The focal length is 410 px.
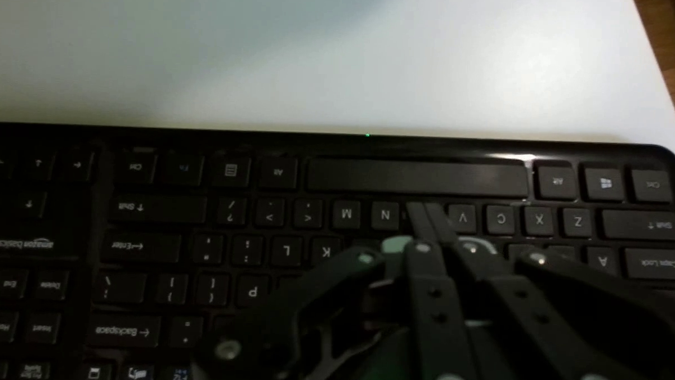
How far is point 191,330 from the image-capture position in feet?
0.625

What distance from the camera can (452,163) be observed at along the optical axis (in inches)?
8.21

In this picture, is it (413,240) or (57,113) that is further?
(57,113)

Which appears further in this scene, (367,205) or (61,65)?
(61,65)

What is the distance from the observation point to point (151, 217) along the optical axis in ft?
0.668

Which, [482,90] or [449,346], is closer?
[449,346]

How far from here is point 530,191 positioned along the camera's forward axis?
20.6cm

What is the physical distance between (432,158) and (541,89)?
0.082 meters

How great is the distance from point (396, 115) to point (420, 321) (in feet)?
0.527

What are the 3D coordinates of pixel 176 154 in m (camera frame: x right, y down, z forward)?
(-0.082, -0.018, 0.212)

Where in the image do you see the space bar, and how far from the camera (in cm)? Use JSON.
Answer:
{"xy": [418, 176], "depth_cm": 20.7}

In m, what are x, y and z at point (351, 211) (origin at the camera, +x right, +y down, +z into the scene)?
(0.007, 0.010, 0.203)

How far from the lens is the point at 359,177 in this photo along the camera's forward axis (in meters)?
0.207

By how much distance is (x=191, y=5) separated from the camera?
248 mm

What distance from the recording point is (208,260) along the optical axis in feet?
0.648

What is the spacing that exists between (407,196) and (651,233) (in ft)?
0.390

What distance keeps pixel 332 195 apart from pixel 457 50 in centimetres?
11.6

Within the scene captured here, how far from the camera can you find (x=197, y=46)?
24.2 cm
